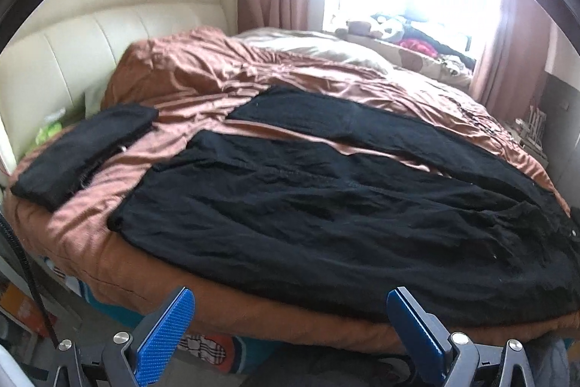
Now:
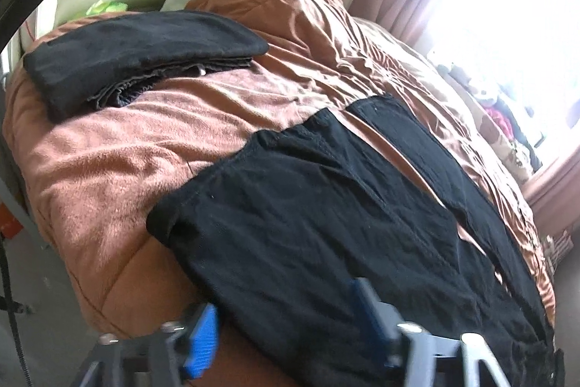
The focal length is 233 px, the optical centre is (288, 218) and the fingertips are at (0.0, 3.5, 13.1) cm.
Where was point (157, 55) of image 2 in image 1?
[92, 153]
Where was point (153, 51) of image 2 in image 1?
[89, 152]
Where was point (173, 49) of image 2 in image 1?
[100, 145]
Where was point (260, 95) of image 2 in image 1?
[160, 144]
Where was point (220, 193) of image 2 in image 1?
[134, 201]
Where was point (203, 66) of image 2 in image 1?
[122, 144]
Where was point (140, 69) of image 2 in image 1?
[87, 165]
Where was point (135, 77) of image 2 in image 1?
[86, 170]
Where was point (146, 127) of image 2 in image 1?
[101, 192]
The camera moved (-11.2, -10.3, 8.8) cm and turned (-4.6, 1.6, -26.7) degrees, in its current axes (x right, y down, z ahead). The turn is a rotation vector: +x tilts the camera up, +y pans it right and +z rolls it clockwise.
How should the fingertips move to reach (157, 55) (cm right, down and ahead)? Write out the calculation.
Match in image 1: (92, 153)
Lens distortion: too large to triangulate
Depth by eye ≈ 15.2 cm
Right of the camera ≈ -12.3 cm
Down from the camera ≈ -15.3 cm
Offset = (right, down, depth) − fingertips = (-12.3, -15.3, 15.2) − (0.0, 3.5, 13.1) = (-12.3, -18.8, 2.1) cm
Between the fingers? no
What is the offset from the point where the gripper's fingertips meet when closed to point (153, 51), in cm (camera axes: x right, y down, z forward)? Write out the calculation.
Match in image 1: (89, 152)
Lens distortion: too large to triangulate
Depth by eye ≈ 15.2 cm
Right of the camera ≈ -13.1 cm
Down from the camera ≈ -16.1 cm
Offset = (right, down, depth) − fingertips = (-13.1, -16.1, 15.2) − (0.0, 3.5, 13.1) = (-13.1, -19.6, 2.1) cm
Between the fingers? no
